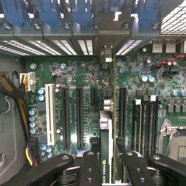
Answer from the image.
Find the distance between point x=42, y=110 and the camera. 22.2 centimeters.
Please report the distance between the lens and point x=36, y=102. 22.1 centimeters.
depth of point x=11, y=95 15.9 centimeters.
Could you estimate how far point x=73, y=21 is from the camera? 10.3 centimeters.
